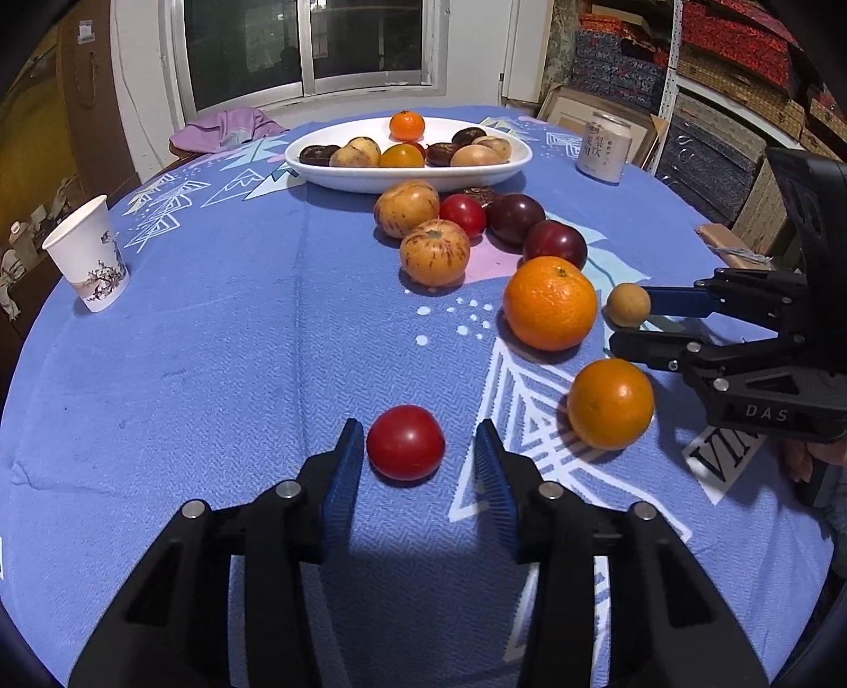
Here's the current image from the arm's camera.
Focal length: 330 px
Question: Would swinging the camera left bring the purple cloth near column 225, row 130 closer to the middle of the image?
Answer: Yes.

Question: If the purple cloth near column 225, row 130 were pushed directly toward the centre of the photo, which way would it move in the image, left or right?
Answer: Right.

